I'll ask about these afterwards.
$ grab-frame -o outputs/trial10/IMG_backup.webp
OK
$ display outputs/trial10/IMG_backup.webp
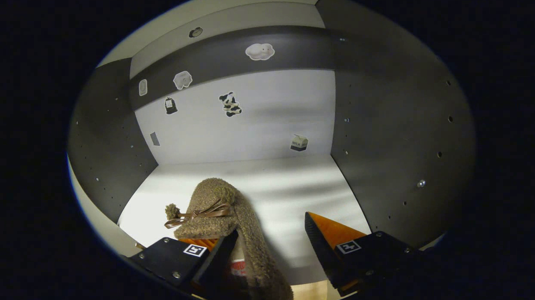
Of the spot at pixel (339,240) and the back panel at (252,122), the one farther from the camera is the back panel at (252,122).
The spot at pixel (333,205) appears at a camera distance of 7 inches.
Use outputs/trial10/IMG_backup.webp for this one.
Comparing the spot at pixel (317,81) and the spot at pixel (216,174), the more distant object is the spot at pixel (216,174).
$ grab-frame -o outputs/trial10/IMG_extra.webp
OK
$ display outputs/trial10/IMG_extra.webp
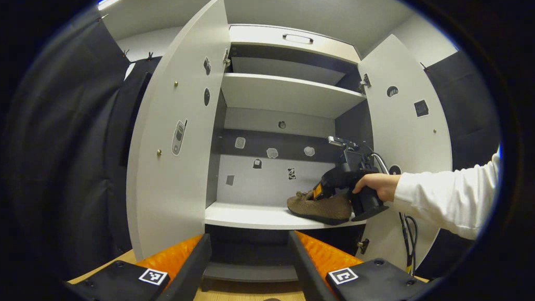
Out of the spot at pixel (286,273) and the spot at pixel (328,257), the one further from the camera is the spot at pixel (286,273).
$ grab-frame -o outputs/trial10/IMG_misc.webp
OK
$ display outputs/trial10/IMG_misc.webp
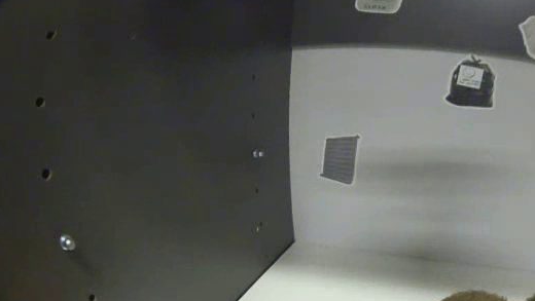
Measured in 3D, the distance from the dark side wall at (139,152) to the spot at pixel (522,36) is 10 inches.
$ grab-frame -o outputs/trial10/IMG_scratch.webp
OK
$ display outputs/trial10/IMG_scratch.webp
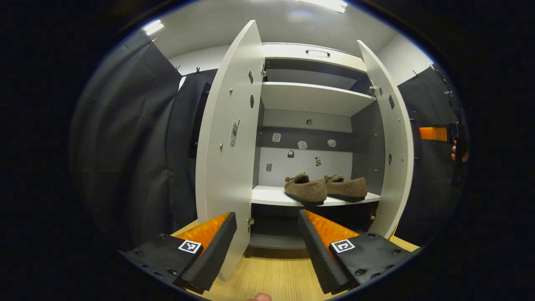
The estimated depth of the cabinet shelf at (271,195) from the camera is 18 inches.
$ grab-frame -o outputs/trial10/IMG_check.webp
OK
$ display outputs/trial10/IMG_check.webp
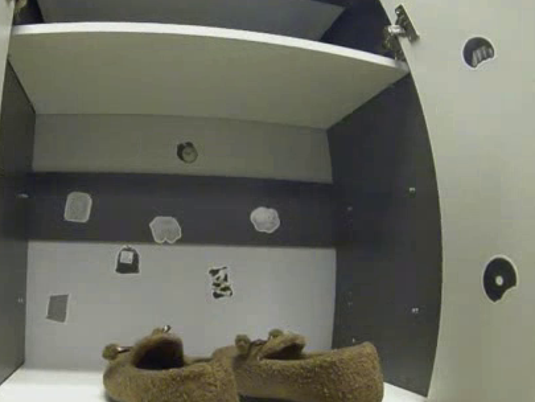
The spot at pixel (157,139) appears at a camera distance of 26 inches.
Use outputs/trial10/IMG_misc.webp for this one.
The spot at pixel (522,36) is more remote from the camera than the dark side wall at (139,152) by 1 inch.
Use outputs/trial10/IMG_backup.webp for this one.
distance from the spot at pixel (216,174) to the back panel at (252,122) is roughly 6 inches
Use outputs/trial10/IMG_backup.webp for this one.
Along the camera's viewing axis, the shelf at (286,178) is 10 inches out.
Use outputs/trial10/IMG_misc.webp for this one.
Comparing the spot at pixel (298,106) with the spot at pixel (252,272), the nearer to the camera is the spot at pixel (252,272).
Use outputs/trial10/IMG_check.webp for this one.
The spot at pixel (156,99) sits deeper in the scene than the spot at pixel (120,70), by 4 inches.
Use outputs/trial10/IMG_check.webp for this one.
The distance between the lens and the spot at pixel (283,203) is 28 inches.
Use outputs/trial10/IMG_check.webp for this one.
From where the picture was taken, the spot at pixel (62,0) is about 21 inches away.
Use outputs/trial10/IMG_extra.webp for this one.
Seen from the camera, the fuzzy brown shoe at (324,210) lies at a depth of 15 inches.
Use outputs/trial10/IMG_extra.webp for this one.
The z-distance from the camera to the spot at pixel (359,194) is 11 inches.
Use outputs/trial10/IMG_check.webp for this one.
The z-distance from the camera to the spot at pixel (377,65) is 21 inches.
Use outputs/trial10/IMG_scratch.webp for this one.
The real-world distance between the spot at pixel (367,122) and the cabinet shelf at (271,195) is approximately 23 inches.
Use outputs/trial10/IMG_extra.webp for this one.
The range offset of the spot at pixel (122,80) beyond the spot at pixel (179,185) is 17 inches.
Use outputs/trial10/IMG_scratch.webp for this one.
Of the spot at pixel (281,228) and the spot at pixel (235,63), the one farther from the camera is the spot at pixel (281,228).
